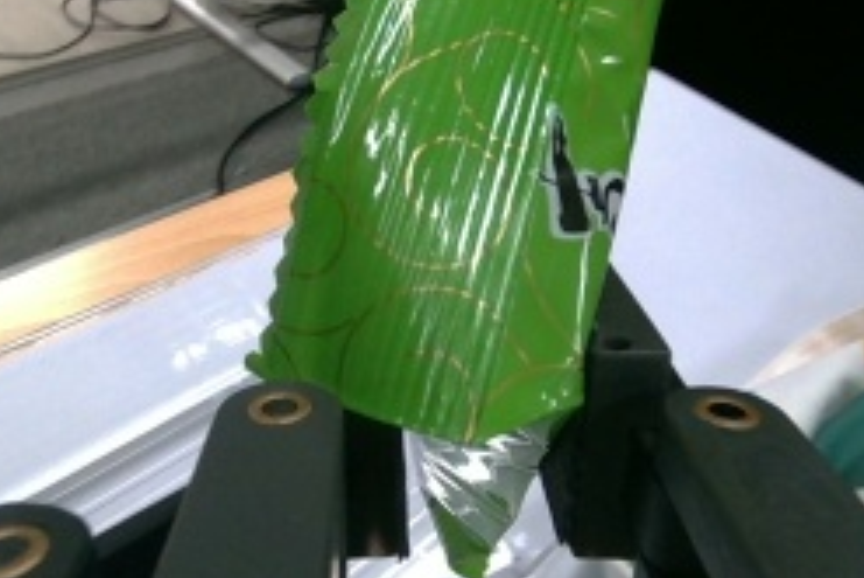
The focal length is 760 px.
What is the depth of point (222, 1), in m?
1.99
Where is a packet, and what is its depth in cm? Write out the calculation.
Pixel: (473, 173)
Endpoints: (297, 172), (610, 246)
Size in the image = sqrt((610 - 297)^2 + (246 - 172)^2) = 322 px
Physical size ≈ 3.9 cm
Depth = focal length * physical size / size in the image = 760 * 3.9 / 322 = 9.2 cm
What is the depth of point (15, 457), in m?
0.29
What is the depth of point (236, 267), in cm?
38.5
